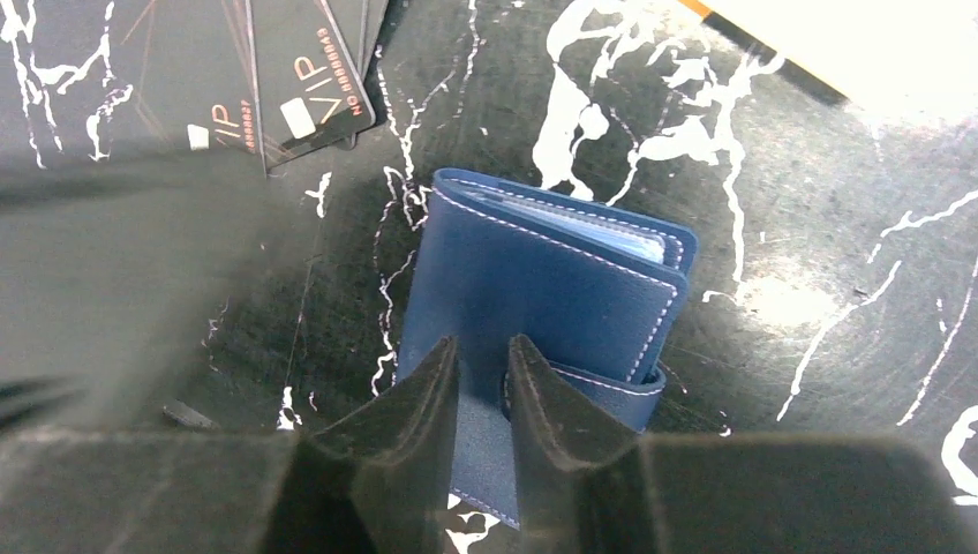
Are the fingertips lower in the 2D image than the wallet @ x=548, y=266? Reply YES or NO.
YES.
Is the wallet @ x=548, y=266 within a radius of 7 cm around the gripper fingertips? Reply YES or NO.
YES.
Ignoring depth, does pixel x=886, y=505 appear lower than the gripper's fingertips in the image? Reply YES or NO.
YES.
